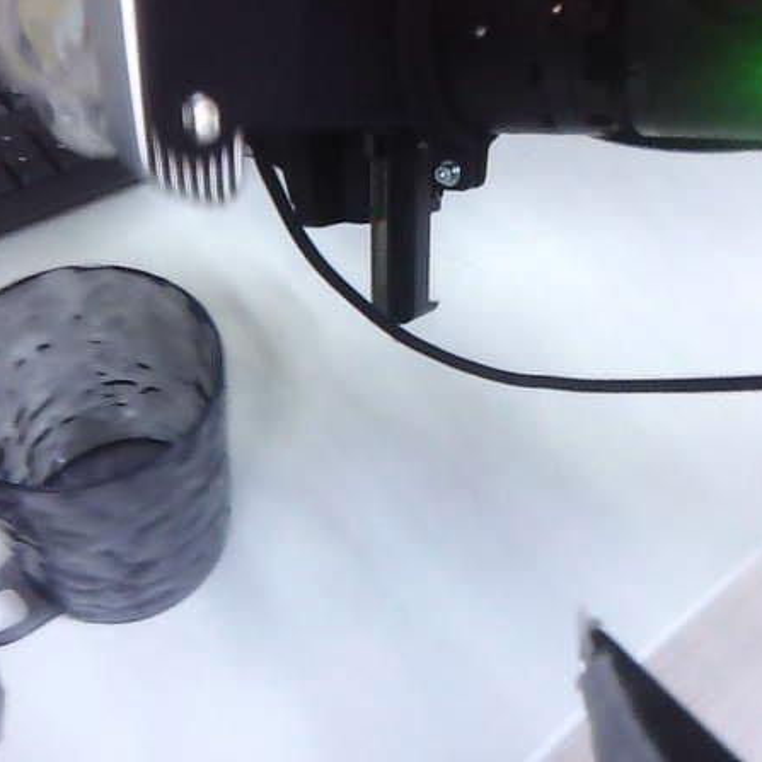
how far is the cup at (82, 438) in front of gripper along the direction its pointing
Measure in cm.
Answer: about 17.8 cm
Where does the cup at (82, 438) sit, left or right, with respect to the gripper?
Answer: left
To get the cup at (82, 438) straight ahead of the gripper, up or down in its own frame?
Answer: down
